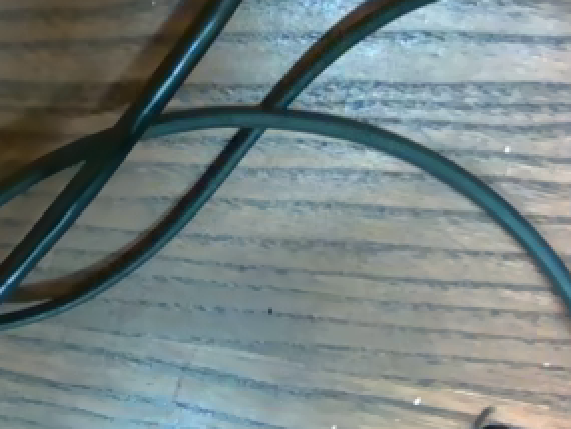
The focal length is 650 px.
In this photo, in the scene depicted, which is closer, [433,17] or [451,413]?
[433,17]

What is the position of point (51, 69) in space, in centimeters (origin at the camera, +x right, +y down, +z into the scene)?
(-4.5, -2.8, 11.9)

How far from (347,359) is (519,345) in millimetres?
37

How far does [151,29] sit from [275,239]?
0.160 ft

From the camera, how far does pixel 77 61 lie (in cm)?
11.9

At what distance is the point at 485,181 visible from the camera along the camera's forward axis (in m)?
0.14

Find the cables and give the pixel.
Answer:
(173, 163)

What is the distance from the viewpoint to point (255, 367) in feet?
0.47

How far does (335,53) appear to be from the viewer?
12.7 cm

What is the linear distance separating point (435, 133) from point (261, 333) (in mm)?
54

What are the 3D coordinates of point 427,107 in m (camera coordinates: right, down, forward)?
(0.027, -0.021, 0.134)

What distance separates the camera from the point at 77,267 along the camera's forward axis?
0.430ft

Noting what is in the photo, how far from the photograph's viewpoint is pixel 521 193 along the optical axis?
0.469ft

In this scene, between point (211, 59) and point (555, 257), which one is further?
point (555, 257)

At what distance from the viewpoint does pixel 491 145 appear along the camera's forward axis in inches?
5.47

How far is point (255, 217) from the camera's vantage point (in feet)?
0.44

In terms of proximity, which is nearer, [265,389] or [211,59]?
[211,59]
